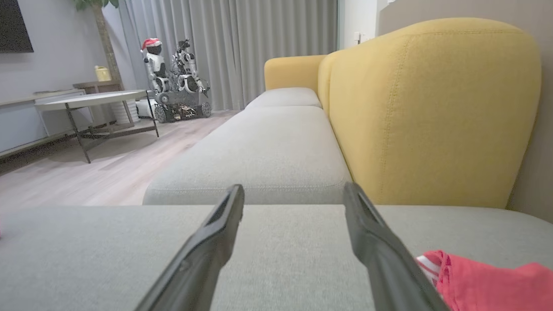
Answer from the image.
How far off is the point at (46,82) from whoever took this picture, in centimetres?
Maybe 248.8 centimetres.

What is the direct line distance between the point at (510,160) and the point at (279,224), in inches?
About 18.5 inches apart.

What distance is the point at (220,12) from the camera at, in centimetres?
346.9 centimetres from the camera.

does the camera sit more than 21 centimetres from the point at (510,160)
yes

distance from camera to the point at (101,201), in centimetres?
Around 131.5 centimetres.

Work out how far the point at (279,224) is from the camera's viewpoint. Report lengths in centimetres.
It's about 37.5 centimetres away.

